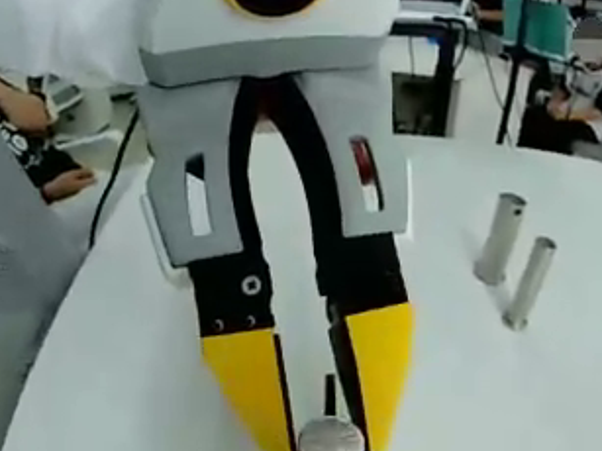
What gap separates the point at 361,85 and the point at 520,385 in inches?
7.08

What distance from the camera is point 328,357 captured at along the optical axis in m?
0.217

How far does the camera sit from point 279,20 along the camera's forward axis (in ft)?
0.343

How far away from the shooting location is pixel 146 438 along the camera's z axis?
0.170 m

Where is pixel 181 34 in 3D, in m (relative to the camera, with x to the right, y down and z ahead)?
(-0.032, -0.054, 0.104)

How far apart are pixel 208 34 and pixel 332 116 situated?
0.048 m

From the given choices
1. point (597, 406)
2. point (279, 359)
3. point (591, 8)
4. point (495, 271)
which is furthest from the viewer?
point (591, 8)

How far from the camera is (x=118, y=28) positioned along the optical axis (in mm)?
169

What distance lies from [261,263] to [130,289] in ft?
0.617

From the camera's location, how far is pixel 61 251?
286 millimetres

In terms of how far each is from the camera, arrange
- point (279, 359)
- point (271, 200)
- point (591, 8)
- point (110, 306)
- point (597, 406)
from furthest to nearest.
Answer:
point (591, 8), point (271, 200), point (110, 306), point (597, 406), point (279, 359)

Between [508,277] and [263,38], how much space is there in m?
0.257

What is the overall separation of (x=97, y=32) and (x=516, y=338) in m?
0.290

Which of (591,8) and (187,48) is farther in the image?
(591,8)

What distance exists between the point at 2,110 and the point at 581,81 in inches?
98.34

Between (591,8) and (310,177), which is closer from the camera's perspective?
(310,177)

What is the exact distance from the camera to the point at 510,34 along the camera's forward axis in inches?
61.24

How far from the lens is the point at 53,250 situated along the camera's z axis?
0.919ft

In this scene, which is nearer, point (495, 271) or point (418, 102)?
point (495, 271)

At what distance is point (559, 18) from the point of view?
134.7 centimetres

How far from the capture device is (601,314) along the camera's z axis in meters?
0.250

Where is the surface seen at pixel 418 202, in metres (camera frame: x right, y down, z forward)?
(0.110, -0.024, 0.381)

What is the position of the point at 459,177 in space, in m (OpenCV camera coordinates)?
(0.176, -0.059, 0.443)
